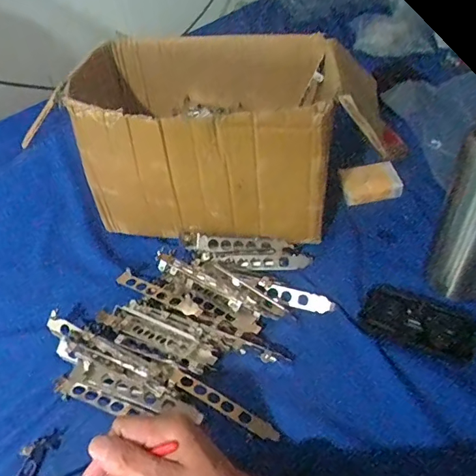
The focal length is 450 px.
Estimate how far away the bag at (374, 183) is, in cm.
60.9
